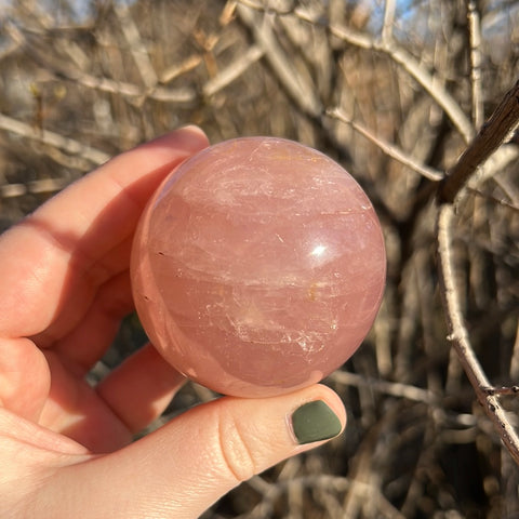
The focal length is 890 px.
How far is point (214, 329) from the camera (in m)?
0.222
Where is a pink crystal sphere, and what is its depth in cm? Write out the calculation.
Location: (258, 267)
Edge pixels: (209, 386), (306, 148)
Apparent size = √((306 - 209)² + (386 - 148)²) = 257 px
Real size ≈ 6.5 cm
Depth = focal length · real size / apparent size = 890 · 6.5 / 257 = 22.5 cm
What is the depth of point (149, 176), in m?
0.291
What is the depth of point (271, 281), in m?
0.218
